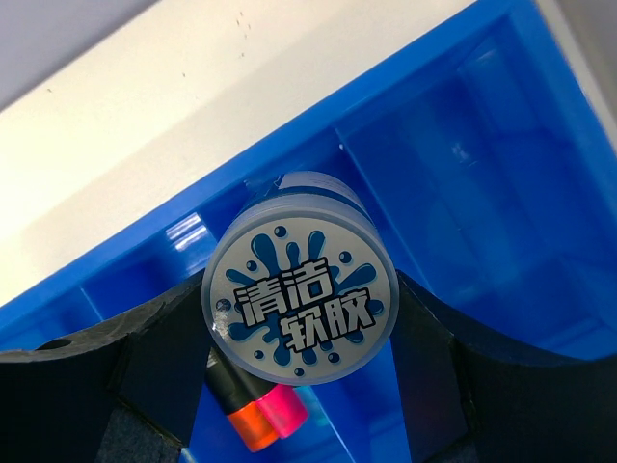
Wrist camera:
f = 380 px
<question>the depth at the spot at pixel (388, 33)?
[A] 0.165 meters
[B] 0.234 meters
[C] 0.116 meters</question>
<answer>[B] 0.234 meters</answer>
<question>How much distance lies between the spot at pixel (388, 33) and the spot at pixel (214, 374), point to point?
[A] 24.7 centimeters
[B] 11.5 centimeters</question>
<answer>[A] 24.7 centimeters</answer>
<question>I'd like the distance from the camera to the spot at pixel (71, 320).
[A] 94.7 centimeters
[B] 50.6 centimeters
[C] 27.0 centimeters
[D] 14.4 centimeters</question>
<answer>[C] 27.0 centimeters</answer>
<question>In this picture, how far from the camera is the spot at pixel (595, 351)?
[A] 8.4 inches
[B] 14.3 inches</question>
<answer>[A] 8.4 inches</answer>
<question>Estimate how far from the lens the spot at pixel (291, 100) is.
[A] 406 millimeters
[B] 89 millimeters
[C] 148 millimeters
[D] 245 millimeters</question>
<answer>[D] 245 millimeters</answer>
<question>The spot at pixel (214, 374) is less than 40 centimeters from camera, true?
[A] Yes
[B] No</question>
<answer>[A] Yes</answer>
